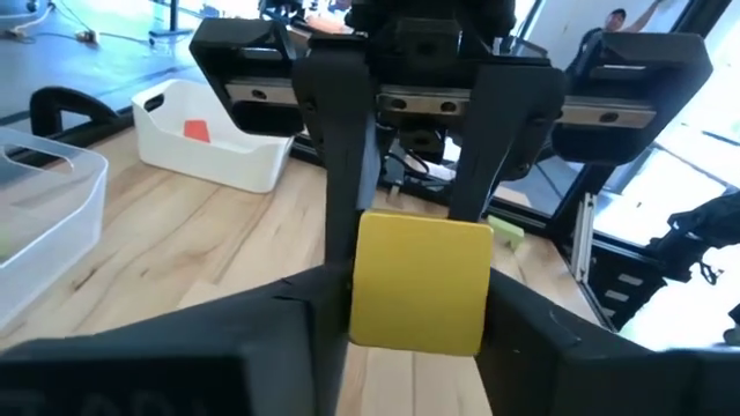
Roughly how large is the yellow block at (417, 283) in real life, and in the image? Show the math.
Physical span ≈ 3.1 cm
Opposite edges: (354, 276), (487, 291)
Span in pixels = √((487 - 354)² + (291 - 276)²) = 134 px
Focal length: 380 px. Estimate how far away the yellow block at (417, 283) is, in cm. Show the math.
Depth = focal length · physical span / span in pixels = 380 · 3.1 / 134 = 8.8 cm
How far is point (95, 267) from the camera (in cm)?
33.3
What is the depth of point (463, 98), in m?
0.14
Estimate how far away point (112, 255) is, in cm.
35.0
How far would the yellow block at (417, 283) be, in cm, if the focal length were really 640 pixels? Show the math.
Depth = focal length · physical span / span in pixels = 640 · 3.1 / 134 = 14.8 cm
